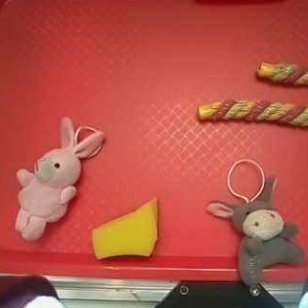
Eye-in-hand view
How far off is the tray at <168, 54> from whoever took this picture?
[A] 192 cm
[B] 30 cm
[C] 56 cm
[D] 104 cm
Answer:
B
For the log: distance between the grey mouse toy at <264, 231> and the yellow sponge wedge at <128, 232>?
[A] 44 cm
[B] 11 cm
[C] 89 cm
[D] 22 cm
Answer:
B
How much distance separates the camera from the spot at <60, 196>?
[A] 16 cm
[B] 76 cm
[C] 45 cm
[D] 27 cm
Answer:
D
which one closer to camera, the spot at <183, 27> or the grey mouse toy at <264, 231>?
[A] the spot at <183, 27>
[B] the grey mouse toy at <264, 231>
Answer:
B
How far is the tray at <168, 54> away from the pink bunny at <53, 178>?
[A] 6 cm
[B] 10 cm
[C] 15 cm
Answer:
C
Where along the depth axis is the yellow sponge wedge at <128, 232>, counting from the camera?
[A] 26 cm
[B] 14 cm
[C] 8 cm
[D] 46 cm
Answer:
A
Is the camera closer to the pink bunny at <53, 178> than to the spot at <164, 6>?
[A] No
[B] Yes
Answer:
B
